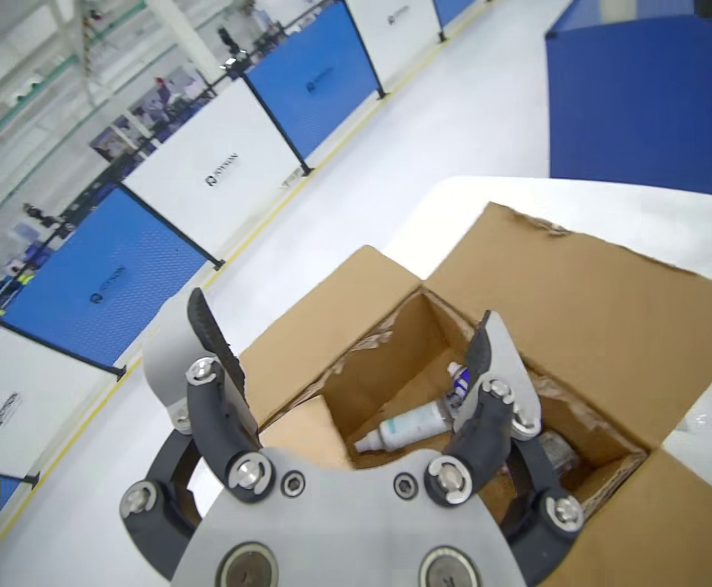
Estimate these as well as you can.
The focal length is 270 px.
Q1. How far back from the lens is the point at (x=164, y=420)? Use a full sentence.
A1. From where the picture was taken, the point at (x=164, y=420) is about 1.77 m away.

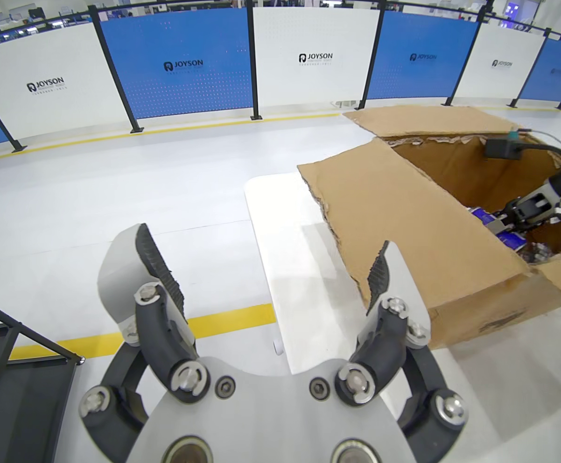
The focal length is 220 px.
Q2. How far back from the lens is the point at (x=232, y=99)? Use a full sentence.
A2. From where the picture was taken, the point at (x=232, y=99) is about 2.56 m away.

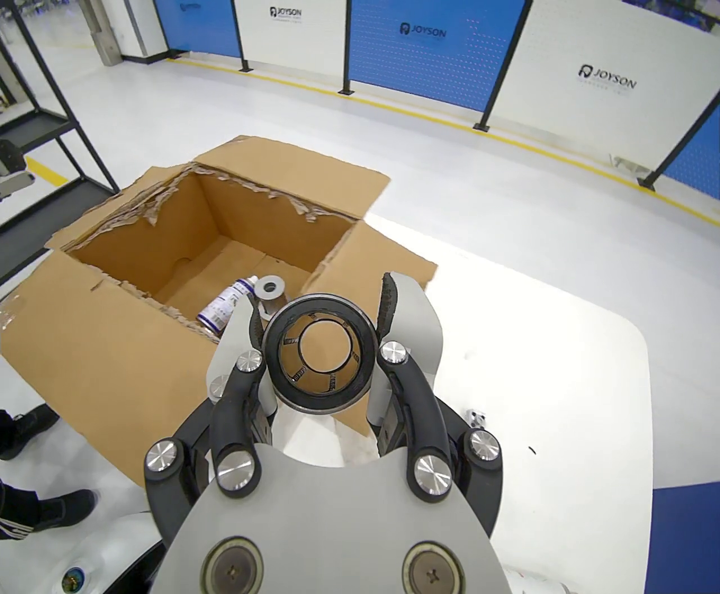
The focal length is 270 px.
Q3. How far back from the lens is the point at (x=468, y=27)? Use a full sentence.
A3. From where the picture was taken, the point at (x=468, y=27) is about 1.98 m away.

